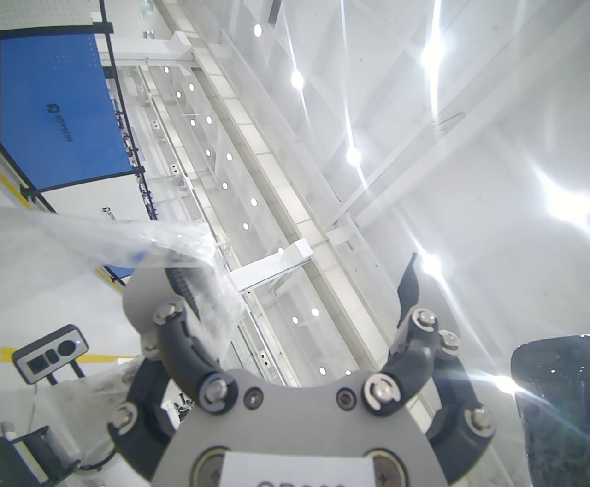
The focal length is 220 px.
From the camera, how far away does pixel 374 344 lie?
5.675 metres

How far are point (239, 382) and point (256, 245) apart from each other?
7660 millimetres

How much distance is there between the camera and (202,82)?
6.469 metres

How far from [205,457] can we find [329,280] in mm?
5911

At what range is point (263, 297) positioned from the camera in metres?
7.856

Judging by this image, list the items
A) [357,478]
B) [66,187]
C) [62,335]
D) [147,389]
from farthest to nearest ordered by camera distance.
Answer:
[66,187] > [62,335] > [147,389] > [357,478]

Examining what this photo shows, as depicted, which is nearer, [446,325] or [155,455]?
[155,455]

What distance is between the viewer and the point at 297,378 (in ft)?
23.714

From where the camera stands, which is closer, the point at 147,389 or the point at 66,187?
the point at 147,389

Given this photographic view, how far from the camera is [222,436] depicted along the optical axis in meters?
0.055

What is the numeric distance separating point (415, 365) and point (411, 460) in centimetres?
2.4

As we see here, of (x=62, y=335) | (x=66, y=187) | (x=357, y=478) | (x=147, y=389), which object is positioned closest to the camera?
(x=357, y=478)

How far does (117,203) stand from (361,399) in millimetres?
3646

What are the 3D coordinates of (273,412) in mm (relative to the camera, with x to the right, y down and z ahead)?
(-7, 46, 58)

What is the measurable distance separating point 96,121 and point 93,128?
77 mm

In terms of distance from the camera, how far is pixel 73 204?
7.897ft

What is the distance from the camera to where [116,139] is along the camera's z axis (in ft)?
6.855

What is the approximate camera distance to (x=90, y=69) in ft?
4.944

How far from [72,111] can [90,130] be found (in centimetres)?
21.5

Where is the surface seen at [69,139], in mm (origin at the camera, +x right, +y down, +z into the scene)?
(-2107, -938, 1841)

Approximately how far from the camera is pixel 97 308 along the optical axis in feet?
9.636

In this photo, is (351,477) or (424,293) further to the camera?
(424,293)

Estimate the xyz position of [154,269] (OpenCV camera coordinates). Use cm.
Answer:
(-6.1, 1.1, 9.0)
